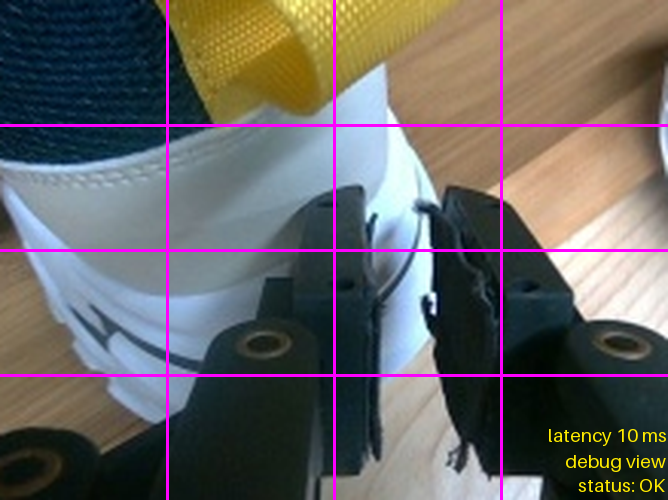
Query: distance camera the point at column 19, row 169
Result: 9.4 cm
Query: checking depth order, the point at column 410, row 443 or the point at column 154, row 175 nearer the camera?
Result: the point at column 154, row 175
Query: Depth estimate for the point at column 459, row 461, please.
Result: 14.0 cm
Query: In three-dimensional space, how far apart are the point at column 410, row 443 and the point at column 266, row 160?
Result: 7.5 cm
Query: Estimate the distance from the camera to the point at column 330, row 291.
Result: 8.0 cm
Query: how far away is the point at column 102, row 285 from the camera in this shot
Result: 11.6 cm
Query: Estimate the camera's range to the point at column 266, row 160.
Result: 10.1 cm
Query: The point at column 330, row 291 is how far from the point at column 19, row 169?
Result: 4.9 cm
